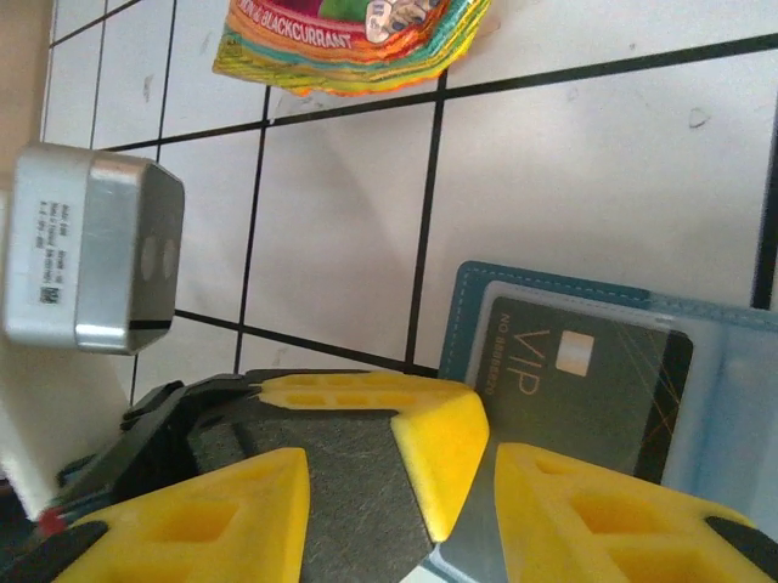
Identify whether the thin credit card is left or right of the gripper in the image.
Right.
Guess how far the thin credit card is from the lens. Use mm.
About 129 mm.
